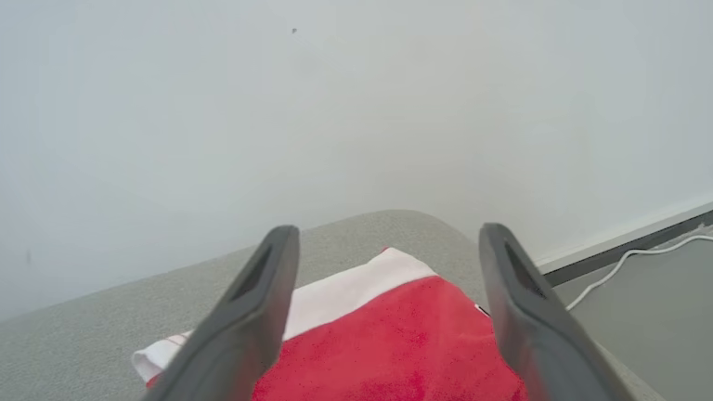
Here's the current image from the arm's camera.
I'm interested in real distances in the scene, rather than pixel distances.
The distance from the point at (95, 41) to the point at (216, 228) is 10.1 in.
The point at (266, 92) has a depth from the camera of 22.5 in.
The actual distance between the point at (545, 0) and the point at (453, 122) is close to 8.6 in.
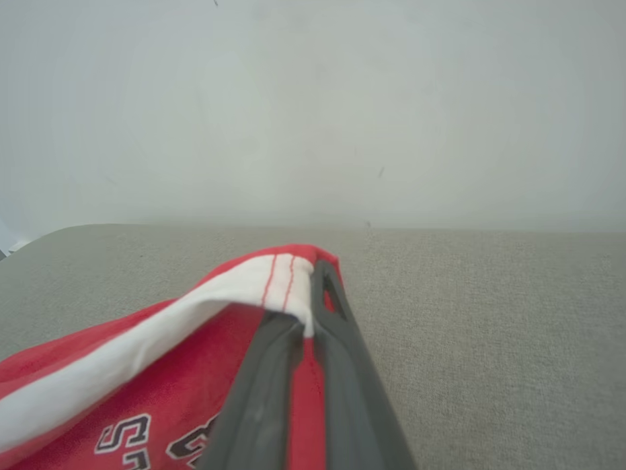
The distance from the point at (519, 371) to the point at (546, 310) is 2.2 in.
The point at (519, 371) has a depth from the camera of 7.2 in.
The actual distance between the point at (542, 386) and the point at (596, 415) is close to 1.0 in.
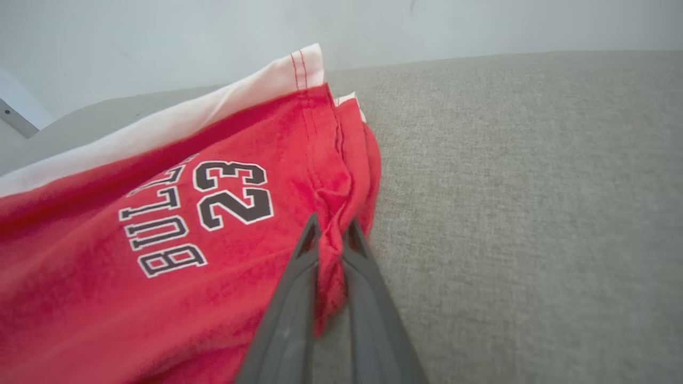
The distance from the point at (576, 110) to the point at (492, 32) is 8.7 in.
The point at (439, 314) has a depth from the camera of 2.9 in.
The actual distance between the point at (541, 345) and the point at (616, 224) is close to 2.1 in.
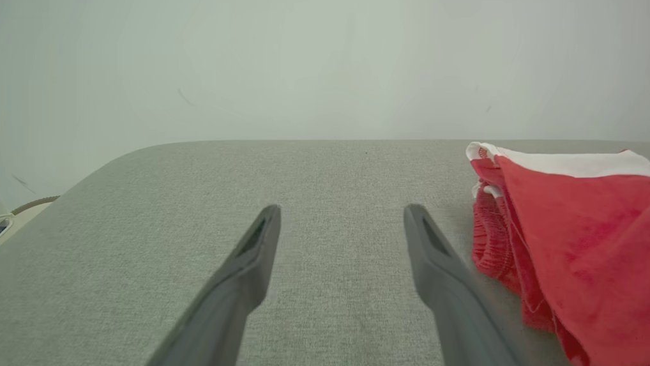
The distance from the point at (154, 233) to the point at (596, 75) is 27.7 in.
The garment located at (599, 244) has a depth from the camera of 6.7 in.
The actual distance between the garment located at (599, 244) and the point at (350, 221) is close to 6.5 in.
